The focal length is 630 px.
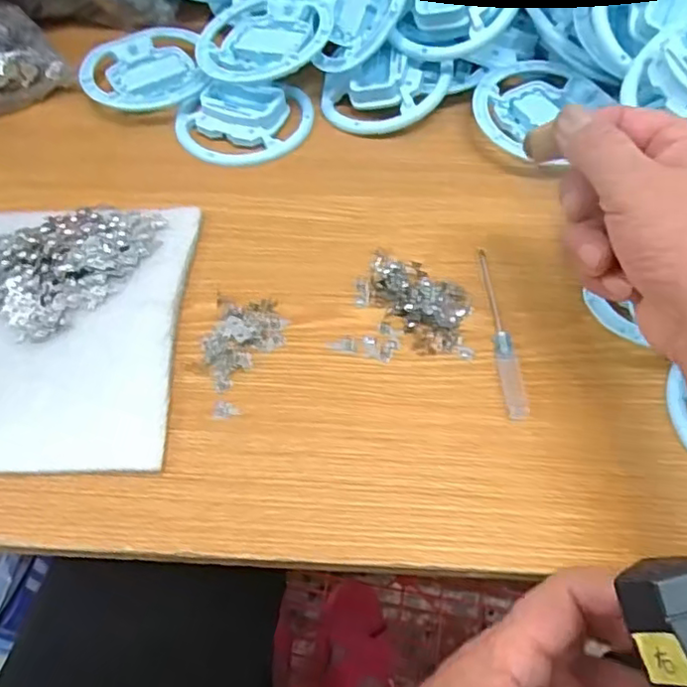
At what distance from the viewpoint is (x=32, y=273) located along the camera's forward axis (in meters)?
0.39

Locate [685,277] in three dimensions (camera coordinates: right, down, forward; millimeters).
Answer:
(128, -25, 235)

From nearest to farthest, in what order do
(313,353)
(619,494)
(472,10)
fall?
(619,494) < (313,353) < (472,10)

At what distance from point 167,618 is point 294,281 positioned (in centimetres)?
24.2

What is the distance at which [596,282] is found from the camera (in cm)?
29.2

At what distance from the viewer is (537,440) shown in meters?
0.33

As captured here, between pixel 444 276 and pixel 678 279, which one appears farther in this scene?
pixel 444 276

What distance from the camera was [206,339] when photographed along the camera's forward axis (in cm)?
36.9

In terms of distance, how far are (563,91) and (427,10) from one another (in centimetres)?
11.7

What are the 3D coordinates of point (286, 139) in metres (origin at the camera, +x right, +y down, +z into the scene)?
(-0.043, -0.152, 0.471)

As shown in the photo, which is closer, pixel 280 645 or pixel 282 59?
pixel 282 59

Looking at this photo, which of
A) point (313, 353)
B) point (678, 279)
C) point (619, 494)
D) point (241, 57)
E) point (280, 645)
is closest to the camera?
point (678, 279)

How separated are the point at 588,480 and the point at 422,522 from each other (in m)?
0.09

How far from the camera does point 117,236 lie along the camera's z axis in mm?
405

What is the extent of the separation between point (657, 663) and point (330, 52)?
17.54 inches

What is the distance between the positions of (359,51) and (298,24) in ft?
0.23

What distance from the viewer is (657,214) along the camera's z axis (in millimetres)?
243

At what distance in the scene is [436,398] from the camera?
34.7cm

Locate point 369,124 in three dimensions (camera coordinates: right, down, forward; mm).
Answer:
(20, -165, 474)

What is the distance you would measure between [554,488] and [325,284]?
17.8 centimetres

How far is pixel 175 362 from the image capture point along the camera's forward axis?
362 mm

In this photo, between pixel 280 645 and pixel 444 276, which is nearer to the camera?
pixel 444 276

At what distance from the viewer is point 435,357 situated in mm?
360
